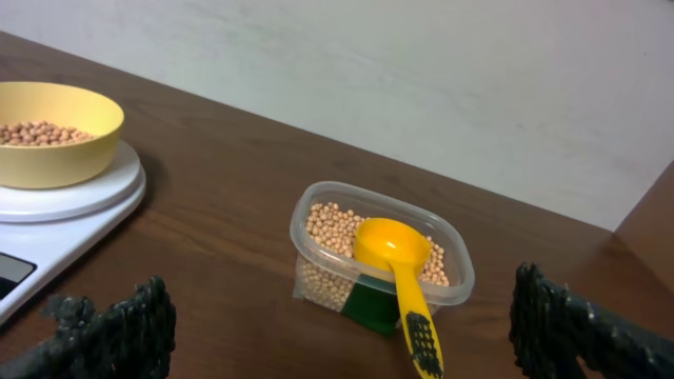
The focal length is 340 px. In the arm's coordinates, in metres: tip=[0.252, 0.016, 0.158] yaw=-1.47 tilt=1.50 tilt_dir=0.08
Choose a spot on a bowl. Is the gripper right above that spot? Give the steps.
Bowl: pixel (38, 167)
Spot straight below the gripper: below the image
Offset right in the image ≈ -0.197 m
Offset up in the image ≈ 0.154 m
Image right, in the arm's axes = (cos(yaw), sin(yaw)) = (cos(-1.47), sin(-1.47)) = (0.101, -0.995)
Image up, in the arm's axes = (-sin(yaw), cos(yaw)) = (0.995, 0.101)
Move = offset right × image right + offset up × image up = -0.197 × (0.101, -0.995) + 0.154 × (0.995, 0.101) = (0.133, 0.212) m
Target = tip + move = (0.252, 0.016) + (0.133, 0.212) = (0.385, 0.228) m
Length of the move = √(0.133² + 0.212²) = 0.250 m
Lined up (within 0.02 m)? 0.250 ≥ 0.02, so no
